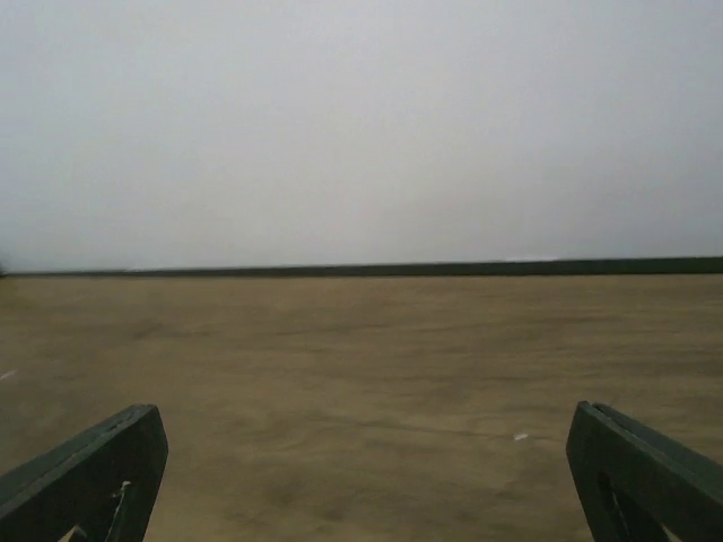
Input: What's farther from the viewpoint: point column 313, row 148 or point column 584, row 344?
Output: point column 313, row 148
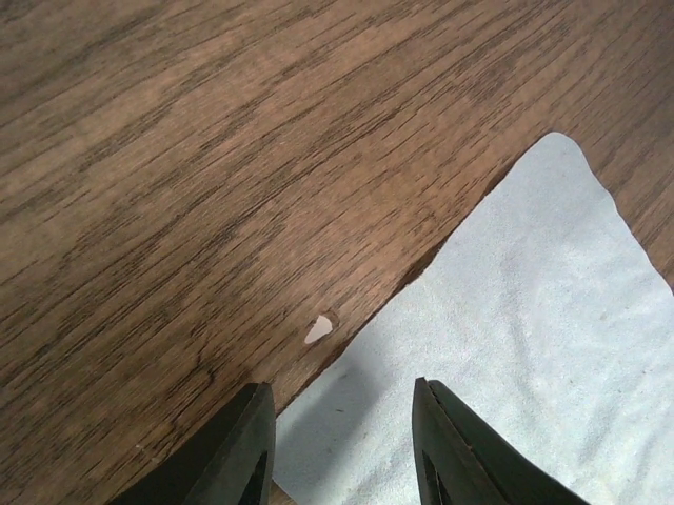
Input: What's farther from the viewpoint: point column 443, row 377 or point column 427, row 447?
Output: point column 443, row 377
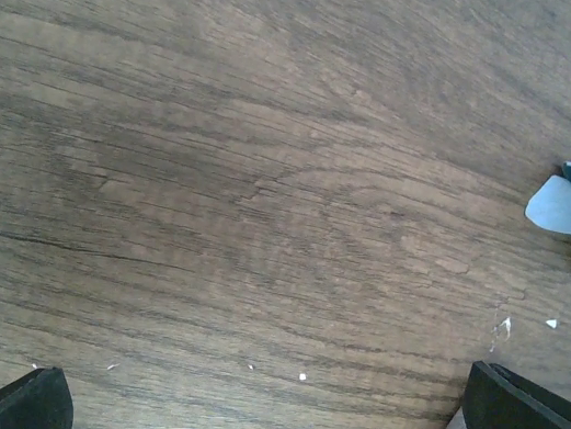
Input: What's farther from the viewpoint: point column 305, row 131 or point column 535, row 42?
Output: point column 535, row 42
